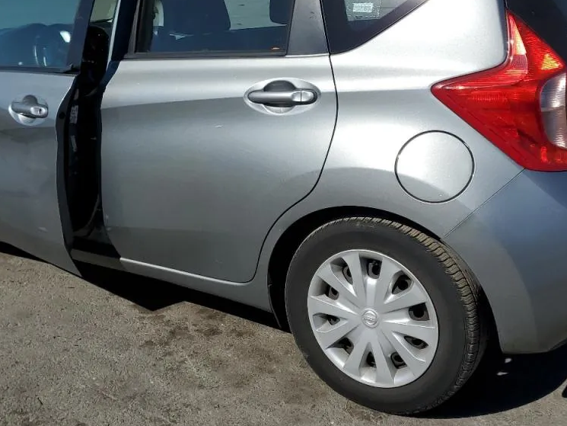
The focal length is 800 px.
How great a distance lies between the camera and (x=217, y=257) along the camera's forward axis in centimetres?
328

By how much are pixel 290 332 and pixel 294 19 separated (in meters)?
1.47

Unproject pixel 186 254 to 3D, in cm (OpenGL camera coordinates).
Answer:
(-41, -17, -336)

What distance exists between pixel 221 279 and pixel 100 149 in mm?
777

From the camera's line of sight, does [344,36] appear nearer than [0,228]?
Yes

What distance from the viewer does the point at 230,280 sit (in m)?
3.31

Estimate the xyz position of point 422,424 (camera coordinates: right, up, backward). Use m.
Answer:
(0.51, -0.78, -3.02)

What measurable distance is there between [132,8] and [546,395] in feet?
7.63

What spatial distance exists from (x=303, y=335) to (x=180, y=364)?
60 centimetres

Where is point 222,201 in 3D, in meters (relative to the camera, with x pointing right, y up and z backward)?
(-0.24, 0.05, -3.15)

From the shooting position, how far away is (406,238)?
2776mm

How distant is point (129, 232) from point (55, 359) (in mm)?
627

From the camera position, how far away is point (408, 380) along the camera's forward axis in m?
2.96

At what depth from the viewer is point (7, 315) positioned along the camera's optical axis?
3840mm

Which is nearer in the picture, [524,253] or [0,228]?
[524,253]

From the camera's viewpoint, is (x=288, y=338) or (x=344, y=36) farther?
(x=288, y=338)

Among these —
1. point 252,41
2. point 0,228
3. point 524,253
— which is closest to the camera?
point 524,253

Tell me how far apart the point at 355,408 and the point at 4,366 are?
1478 millimetres

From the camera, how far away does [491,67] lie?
2.64 meters

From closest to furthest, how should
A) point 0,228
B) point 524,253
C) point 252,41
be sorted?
point 524,253 < point 252,41 < point 0,228

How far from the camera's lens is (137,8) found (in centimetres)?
337

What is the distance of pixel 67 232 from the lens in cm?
353

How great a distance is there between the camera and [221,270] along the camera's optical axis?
3.30m
